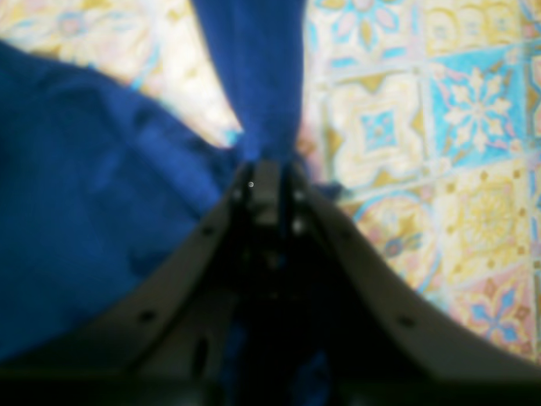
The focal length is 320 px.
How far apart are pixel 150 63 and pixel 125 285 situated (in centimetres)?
12.7

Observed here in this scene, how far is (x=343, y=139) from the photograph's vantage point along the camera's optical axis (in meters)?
0.221

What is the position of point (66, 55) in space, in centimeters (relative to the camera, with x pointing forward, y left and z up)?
(17.6, 11.2, 8.1)

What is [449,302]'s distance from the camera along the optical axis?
0.833ft

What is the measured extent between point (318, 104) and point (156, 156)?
0.365 feet

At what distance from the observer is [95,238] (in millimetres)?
169

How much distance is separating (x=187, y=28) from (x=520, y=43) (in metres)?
0.261

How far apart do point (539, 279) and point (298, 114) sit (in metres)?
0.265

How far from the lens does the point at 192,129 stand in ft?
0.604

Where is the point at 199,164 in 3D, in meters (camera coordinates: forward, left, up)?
(0.176, 0.039, 0.021)

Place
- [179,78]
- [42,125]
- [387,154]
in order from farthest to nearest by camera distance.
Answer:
[387,154] > [179,78] > [42,125]

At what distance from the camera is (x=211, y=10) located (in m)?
0.185

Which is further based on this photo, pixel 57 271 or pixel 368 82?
pixel 368 82

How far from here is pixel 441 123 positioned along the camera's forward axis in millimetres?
239

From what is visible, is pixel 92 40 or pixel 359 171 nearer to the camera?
pixel 92 40

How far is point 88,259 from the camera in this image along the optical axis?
0.552ft

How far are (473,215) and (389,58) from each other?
14.1 centimetres

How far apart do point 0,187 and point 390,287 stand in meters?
0.183

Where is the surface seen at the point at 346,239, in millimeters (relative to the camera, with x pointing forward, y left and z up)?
(80, -19, -9)

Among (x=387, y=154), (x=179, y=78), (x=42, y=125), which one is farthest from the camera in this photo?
(x=387, y=154)

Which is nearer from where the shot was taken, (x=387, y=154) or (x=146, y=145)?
(x=146, y=145)

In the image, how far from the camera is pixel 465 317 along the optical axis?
25.9 cm

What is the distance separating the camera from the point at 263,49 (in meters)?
0.180
